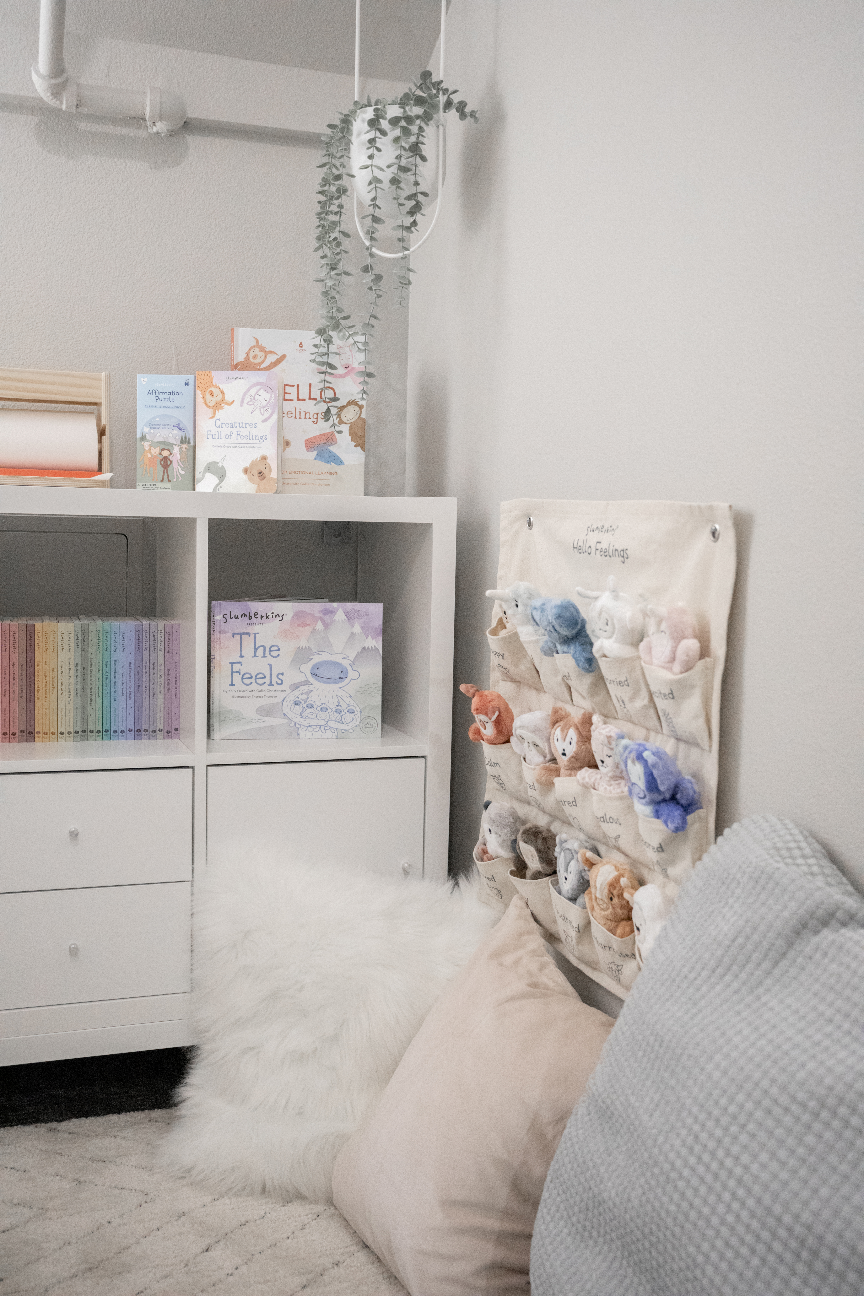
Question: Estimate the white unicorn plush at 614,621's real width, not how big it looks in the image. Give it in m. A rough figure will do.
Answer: 0.07 m

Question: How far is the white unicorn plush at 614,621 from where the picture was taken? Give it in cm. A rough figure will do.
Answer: 175 cm

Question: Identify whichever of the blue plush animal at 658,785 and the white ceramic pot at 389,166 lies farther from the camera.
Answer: The white ceramic pot

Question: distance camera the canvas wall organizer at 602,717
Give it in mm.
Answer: 1896 mm

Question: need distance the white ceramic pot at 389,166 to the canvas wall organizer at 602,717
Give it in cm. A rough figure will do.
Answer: 103 cm

